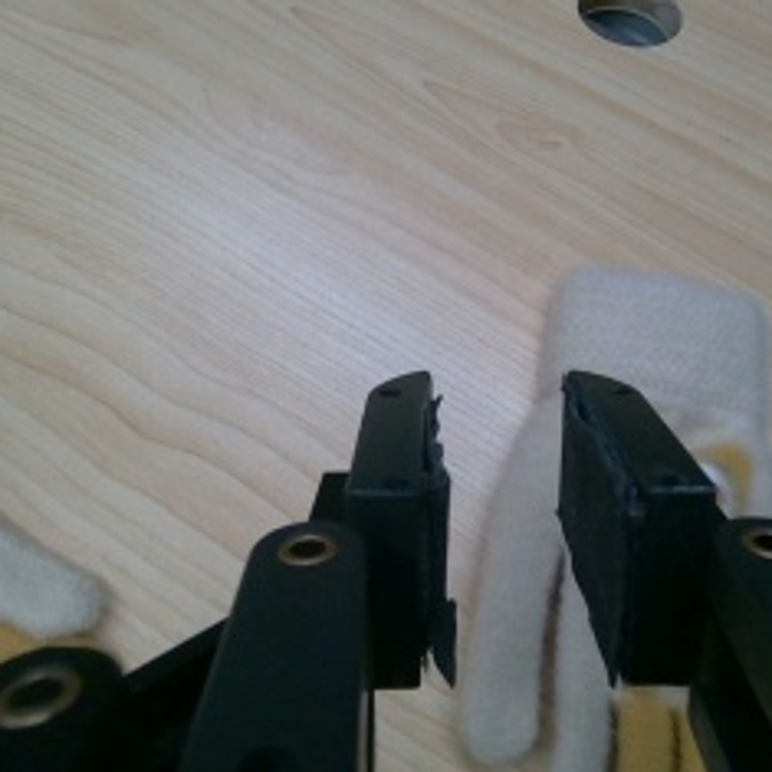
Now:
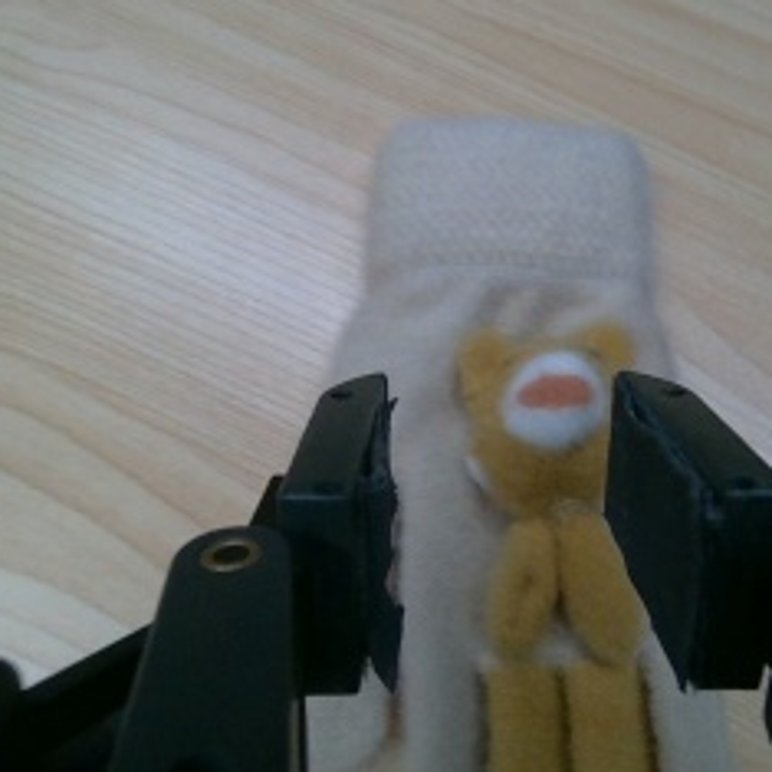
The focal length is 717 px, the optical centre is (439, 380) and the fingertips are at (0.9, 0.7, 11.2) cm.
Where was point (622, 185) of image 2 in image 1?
[749, 339]
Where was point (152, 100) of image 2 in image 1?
[382, 220]
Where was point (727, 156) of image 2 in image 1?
out of view
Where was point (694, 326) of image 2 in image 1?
out of view
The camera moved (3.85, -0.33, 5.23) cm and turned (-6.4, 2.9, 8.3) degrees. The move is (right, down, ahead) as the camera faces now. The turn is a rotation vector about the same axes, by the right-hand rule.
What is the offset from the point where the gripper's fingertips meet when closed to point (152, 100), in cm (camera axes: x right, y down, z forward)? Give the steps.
Match in image 1: (382, 220)
Lens distortion: small
Without the rotation = (382, 220) rotated by (6.4, -2.9, -8.3) degrees = (314, 146)
Disparity in x = 314 - 152 = 162 px
Pixels from centre = 314 - 439 = -125 px
Depth = (focal length * move right - pixels from centre * move ahead) / disparity = (717 * 3.85 - (-125) * 5.23) / 162 = (2760.45 - (-653.75)) / 162 = 3414.2 / 162 = 21.1 cm
Right of the camera = (x - centre x) * depth / focal length = (152 - 439) * 21.1 / 717 = -8.4 cm
Down from the camera = (y - centre y) * depth / focal length = (100 - 380) * 21.1 / 717 = -8.2 cm
Offset = (right, down, depth) - fingertips = (-8.4, -8.2, 21.1) - (0.9, 0.7, 11.2) = (-9.3, -8.9, 9.9) cm
Is that point where the fingertips would close? no
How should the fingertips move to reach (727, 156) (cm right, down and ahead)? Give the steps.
Match in image 1: out of view, so can't triangulate
Depth: about 21.0 cm
Right of the camera = (x - centre x) * depth / focal length = (727 - 439) * 21.0 / 717 = 8.4 cm
Down from the camera = (y - centre y) * depth / focal length = (156 - 380) * 21.0 / 717 = -6.6 cm
Offset = (right, down, depth) - fingertips = (8.4, -6.6, 21.0) - (0.9, 0.7, 11.2) = (7.5, -7.3, 9.8) cm
Is that point where the fingertips would close? no
